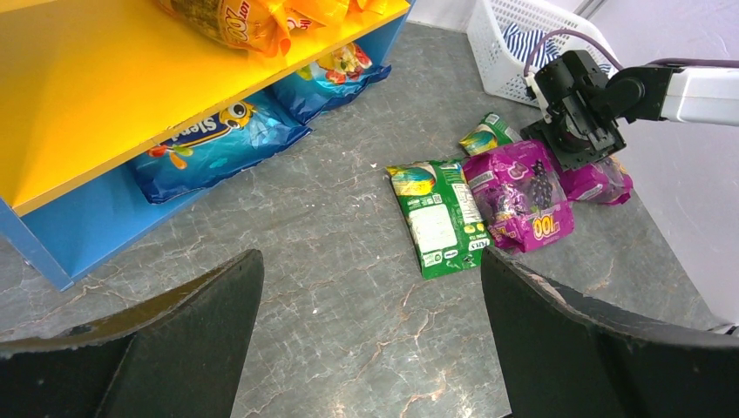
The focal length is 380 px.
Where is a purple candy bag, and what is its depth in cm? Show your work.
Position in the image: (511, 174)
Edges: (499, 146), (540, 246)
Span in the image = sqrt((540 - 499)**2 + (246 - 146)**2) = 108 px
Physical span ~ 15.3 cm
Distance from the camera = focal length * physical span / span in the image = 380 * 15.3 / 108 = 53.8 cm
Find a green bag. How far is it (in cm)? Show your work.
Position in the image: (450, 234)
Edges: (424, 162), (460, 270)
Span in the image = sqrt((460 - 424)**2 + (270 - 162)**2) = 114 px
Physical span ~ 15.9 cm
Distance from the camera = focal length * physical span / span in the image = 380 * 15.9 / 114 = 53.0 cm
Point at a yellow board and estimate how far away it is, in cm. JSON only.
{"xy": [116, 77], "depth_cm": 29.0}
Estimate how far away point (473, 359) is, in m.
0.452
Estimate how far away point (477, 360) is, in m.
0.454
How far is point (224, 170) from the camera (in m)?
0.401
